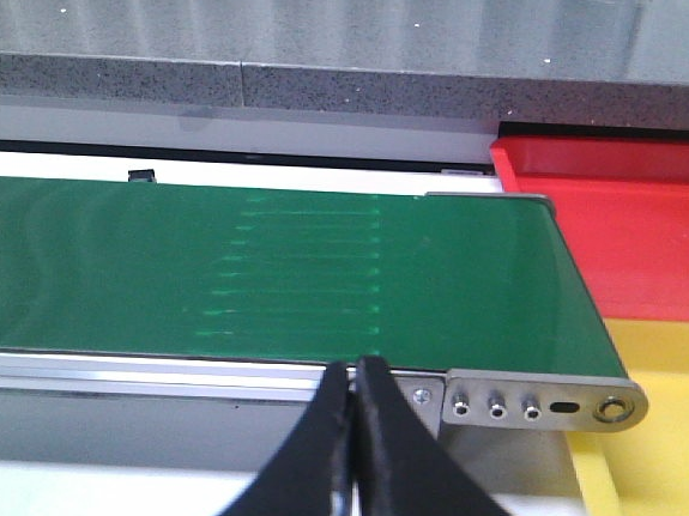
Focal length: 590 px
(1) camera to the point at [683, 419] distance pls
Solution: 0.309 meters
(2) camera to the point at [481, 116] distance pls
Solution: 0.498 meters
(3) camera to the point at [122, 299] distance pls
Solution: 0.277 meters
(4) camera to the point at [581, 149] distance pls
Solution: 0.515 meters
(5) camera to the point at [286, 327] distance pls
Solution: 0.263 meters
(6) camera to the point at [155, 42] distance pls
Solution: 0.531 meters
